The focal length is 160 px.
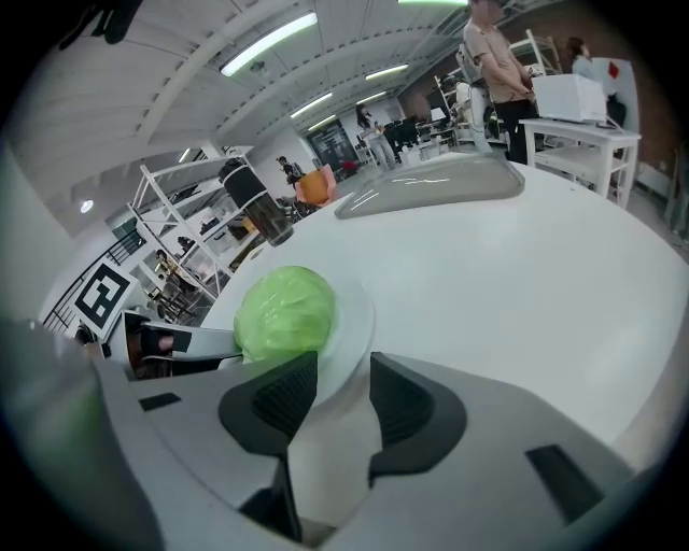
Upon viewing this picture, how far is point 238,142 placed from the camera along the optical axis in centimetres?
329.9

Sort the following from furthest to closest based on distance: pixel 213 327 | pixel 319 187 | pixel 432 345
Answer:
pixel 319 187 > pixel 213 327 > pixel 432 345

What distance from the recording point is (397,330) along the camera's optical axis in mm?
120

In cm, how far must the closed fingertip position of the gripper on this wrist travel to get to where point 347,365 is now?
2.6

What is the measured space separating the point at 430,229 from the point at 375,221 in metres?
0.10

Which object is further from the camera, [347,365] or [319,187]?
[319,187]

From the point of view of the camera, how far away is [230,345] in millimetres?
132

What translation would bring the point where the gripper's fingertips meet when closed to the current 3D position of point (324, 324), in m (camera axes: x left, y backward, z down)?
(0.007, -0.015, -0.012)

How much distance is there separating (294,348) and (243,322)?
46 mm

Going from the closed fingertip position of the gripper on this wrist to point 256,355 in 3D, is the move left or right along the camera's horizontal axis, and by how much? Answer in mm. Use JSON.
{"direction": "left", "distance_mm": 64}

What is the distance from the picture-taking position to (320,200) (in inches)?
89.48

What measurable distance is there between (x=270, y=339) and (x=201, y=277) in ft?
7.50

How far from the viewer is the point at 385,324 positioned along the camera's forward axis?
129 millimetres

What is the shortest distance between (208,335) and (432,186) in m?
0.39

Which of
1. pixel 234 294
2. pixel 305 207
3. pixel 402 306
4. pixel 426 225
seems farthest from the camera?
pixel 305 207

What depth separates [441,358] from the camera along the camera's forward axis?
90mm

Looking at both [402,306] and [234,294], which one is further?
[234,294]

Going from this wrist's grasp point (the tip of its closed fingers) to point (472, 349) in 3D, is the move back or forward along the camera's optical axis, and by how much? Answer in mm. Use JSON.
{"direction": "back", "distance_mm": 23}

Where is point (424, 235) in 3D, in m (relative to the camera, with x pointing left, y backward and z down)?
(-0.099, -0.183, -0.044)

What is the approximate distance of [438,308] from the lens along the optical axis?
0.381ft

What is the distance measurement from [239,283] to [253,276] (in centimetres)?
6.2

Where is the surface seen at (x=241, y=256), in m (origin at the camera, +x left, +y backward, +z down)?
(1.335, -1.935, -0.197)

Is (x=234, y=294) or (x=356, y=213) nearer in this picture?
(x=356, y=213)

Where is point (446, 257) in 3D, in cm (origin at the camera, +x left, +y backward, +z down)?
(-10.2, -14.5, -1.4)

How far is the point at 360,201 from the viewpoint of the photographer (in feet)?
1.20

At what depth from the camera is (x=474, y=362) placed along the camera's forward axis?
7.8 cm

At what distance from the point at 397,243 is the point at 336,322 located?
120 millimetres
